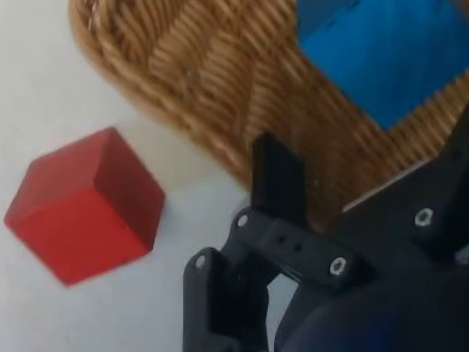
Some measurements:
(1) How much is the width of the red cube at (85, 205) (cm)?
Solution: 6.6 cm
(2) What's the 3D distance the red cube at (85, 205) to the woven basket at (186, 53) (cm)?
Solution: 8.6 cm
(3) What depth does the camera see the blue cube at (393, 24) at (cm)?
Solution: 25.2 cm
